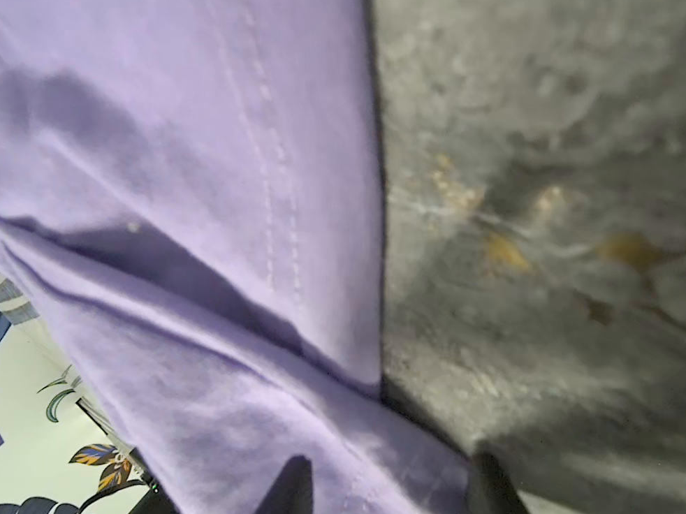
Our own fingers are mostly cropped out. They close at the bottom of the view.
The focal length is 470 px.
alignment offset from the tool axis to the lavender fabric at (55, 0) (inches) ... left by 2, up by 3
